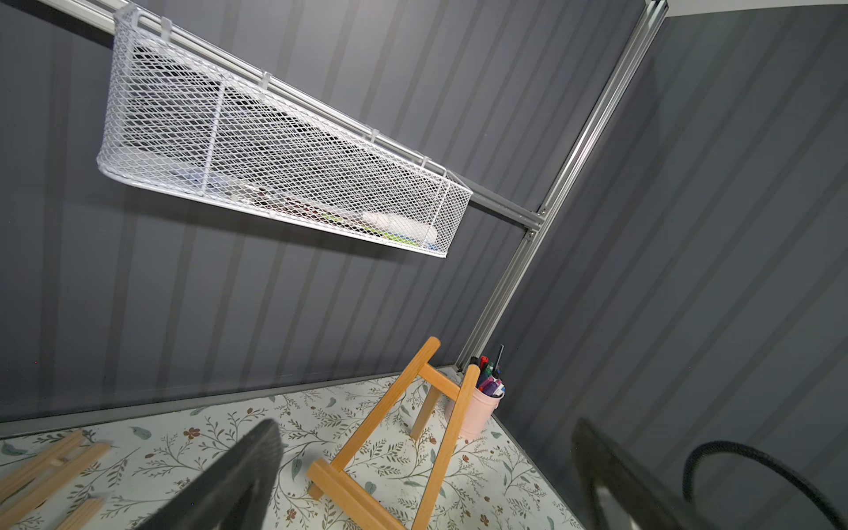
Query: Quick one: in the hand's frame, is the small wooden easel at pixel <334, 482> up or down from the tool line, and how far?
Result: 0.336 meters down
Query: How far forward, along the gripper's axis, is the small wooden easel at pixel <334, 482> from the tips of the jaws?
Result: 0.169 meters
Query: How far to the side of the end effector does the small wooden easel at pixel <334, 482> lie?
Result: 0.121 meters left
